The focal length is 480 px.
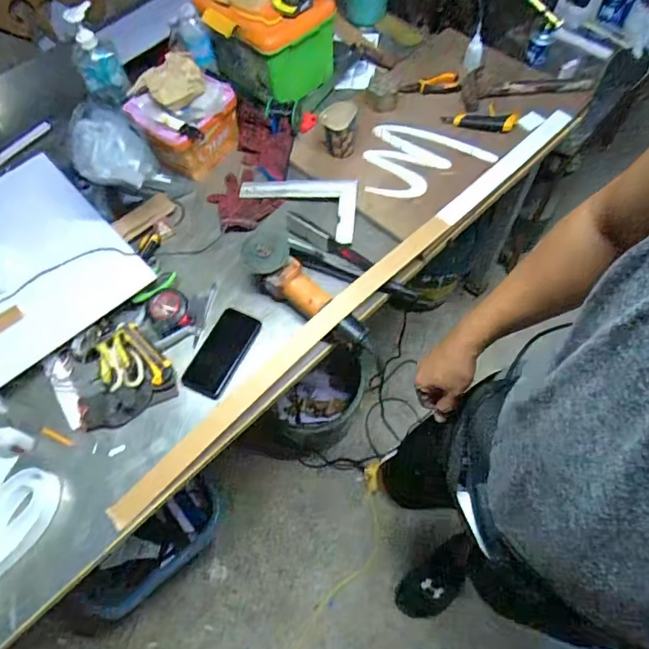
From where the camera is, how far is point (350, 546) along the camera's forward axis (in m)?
1.388

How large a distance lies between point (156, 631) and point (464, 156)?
144.8 centimetres

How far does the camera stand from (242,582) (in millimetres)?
1357

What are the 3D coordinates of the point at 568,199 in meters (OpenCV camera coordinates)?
(0.833, -0.428, 1.646)

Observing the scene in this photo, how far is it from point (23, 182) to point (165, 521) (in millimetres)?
904

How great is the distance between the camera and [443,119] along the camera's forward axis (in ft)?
3.555

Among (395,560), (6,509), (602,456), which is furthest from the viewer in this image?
(395,560)

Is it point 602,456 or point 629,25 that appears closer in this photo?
point 602,456

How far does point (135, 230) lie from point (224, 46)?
45.0 cm

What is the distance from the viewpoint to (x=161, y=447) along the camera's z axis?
799 millimetres

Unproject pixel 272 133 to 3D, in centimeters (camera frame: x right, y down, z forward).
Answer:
(-11.8, -43.3, 109.4)

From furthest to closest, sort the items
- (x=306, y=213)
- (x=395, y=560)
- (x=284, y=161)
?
(x=395, y=560)
(x=284, y=161)
(x=306, y=213)

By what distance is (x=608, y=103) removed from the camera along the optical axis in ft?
3.913

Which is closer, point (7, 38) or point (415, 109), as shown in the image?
point (415, 109)

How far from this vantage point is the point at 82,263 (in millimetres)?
931

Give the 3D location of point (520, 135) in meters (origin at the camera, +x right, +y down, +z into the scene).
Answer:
(0.436, -0.420, 1.068)

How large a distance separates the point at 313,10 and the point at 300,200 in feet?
1.356

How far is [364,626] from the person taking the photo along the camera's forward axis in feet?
4.233

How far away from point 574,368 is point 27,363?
88.4 cm

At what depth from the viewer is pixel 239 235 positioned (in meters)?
0.988

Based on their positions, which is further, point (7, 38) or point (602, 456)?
point (7, 38)

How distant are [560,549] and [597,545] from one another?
55 mm

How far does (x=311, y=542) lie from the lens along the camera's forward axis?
1398mm
